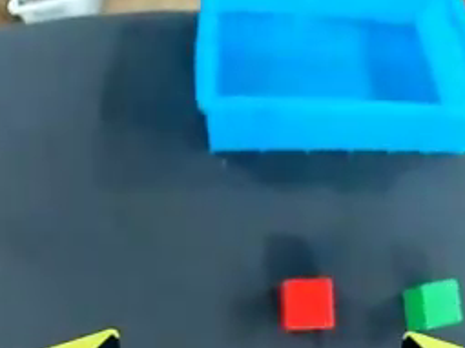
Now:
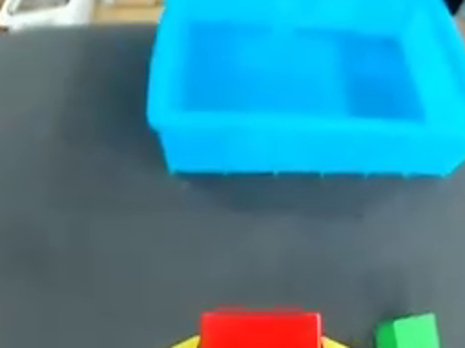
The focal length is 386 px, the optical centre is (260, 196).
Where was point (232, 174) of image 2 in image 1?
[267, 153]
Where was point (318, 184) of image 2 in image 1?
[346, 162]
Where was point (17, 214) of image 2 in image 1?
[60, 197]
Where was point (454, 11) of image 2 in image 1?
out of view
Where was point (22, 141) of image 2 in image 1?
[60, 127]
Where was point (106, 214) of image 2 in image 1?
[150, 193]
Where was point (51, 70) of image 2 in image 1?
[84, 58]
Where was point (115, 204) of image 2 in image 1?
[158, 185]
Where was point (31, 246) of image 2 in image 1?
[77, 227]
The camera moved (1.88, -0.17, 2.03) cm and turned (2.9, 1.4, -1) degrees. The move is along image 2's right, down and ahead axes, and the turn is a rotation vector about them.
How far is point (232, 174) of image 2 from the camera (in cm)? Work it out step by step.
Same point in image 1: (267, 153)
Lens distortion: small
With the camera's turn undone = (267, 153) rotated by (-2.9, -1.4, 1) degrees = (258, 173)
Disparity in x = 258 - 232 = 26 px
Pixels from centre = 258 - 260 = -2 px
Depth = (focal length * move right - pixels from centre * move ahead) / disparity = (386 * 1.88 - (-2) * 2.03) / 26 = (725.68 - (-4.06)) / 26 = 729.74 / 26 = 28.1 cm
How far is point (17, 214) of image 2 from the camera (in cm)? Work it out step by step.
Same point in image 1: (60, 197)
Lens distortion: too large to triangulate
Estimated depth ~ 24.0 cm
